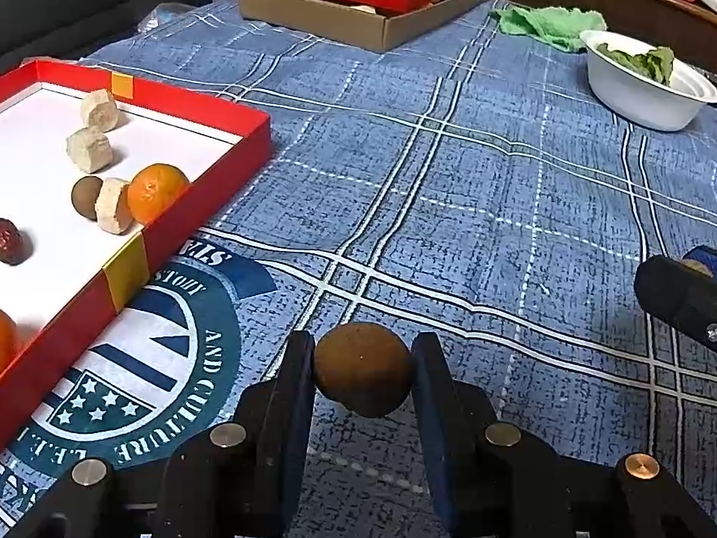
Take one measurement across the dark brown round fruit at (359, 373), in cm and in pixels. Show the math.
Actual size ≈ 2.1 cm
Edge pixels: (343, 404), (385, 328)
Size in pixels = √((385 - 343)² + (404 - 328)²) = 87 px
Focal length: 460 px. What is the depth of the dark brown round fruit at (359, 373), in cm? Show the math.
Depth = focal length · actual size / size in pixels = 460 · 2.1 / 87 = 11.1 cm
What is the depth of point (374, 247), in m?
0.221
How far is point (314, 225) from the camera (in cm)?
23.4
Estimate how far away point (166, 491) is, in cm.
6.0
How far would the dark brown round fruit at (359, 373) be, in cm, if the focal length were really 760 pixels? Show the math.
Depth = focal length · actual size / size in pixels = 760 · 2.1 / 87 = 18.3 cm
